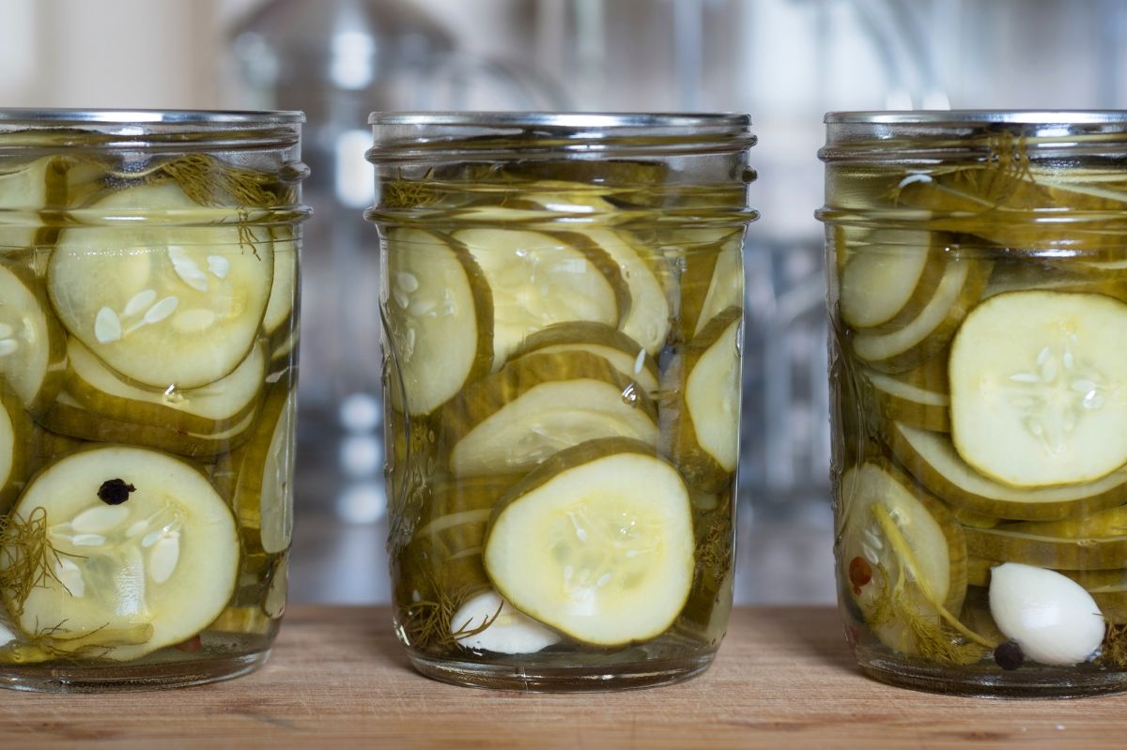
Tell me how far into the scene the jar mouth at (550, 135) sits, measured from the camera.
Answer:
approx. 482 millimetres
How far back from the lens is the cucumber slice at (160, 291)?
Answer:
approx. 489 millimetres
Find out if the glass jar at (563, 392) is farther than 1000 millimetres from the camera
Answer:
no
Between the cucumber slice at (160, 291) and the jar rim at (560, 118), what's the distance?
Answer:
approx. 95 millimetres
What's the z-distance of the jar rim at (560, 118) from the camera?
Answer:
approx. 481 millimetres
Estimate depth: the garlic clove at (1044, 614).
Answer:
approx. 485 millimetres
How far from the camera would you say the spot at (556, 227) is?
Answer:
approx. 484 millimetres
